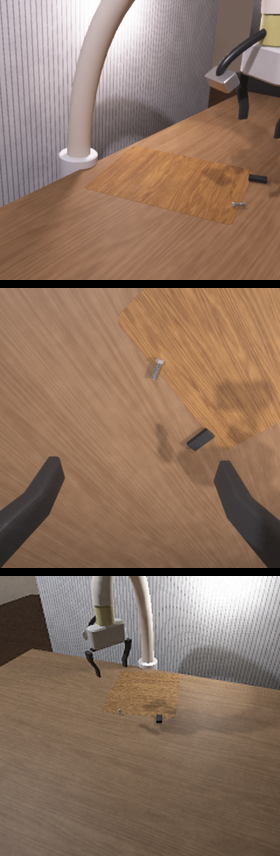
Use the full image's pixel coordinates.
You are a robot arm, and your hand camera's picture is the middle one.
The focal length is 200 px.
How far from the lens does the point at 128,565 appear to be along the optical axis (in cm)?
60.2

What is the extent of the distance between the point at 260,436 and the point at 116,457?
0.788 ft

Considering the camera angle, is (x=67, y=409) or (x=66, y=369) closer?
(x=66, y=369)

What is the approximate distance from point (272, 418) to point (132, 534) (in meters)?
0.403

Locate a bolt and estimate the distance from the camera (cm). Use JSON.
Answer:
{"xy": [157, 367], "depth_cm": 24.7}

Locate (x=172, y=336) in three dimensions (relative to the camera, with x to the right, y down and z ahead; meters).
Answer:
(0.039, -0.107, 0.233)

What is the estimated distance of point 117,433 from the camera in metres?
0.315

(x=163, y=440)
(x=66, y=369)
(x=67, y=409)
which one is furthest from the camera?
(x=163, y=440)

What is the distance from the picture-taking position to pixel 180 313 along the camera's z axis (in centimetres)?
21.9

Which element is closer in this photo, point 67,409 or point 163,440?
point 67,409

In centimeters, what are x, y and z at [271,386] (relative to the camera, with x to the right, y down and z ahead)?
(18.1, -5.6, 26.9)

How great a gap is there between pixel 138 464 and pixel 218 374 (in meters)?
0.197

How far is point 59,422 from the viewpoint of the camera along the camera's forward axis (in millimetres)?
303

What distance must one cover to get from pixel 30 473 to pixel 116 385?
0.239 metres

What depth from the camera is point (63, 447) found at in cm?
33.1

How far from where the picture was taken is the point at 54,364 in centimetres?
25.2

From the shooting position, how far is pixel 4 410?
0.290m

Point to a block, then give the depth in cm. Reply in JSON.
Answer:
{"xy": [200, 439], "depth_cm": 31.0}

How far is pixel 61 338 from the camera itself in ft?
0.769
